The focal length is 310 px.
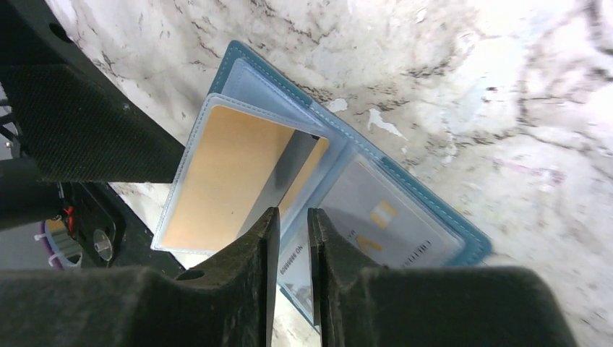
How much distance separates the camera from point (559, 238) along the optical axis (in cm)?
11.4

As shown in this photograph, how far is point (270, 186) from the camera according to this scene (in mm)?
154

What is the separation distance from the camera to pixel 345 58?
0.141m

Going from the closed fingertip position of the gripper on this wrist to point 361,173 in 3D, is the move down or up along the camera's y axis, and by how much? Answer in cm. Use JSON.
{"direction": "up", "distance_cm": 1.9}

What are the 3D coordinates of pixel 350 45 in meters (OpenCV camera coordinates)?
(0.019, -0.058, 0.139)

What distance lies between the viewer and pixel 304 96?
0.154 metres

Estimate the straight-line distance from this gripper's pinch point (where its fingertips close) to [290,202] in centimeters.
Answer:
1.3

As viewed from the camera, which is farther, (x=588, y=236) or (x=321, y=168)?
(x=321, y=168)

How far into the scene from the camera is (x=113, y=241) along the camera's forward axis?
0.903 ft

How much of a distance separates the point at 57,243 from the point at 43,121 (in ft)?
1.008

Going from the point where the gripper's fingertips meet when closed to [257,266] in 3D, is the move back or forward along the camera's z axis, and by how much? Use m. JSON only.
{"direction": "back", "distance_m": 0.058}

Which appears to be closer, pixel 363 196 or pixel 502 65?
pixel 502 65

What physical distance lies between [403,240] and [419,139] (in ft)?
0.142

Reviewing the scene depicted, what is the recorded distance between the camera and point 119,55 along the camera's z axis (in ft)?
0.743

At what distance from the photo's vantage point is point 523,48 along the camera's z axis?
0.108 meters

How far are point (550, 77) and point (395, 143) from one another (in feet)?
0.191

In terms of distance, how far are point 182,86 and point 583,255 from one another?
0.217 meters

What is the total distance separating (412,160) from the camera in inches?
5.34

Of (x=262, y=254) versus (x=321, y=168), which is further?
(x=321, y=168)

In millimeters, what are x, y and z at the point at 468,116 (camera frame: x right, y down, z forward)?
(62, -23, 121)

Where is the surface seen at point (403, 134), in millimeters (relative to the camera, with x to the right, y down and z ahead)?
(41, -18, 135)

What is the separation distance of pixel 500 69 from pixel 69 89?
164mm

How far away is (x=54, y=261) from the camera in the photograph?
357mm

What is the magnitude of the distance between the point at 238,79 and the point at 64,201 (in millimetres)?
246

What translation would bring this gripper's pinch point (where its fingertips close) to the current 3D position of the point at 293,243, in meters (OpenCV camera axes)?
(-0.002, 0.019, 0.020)
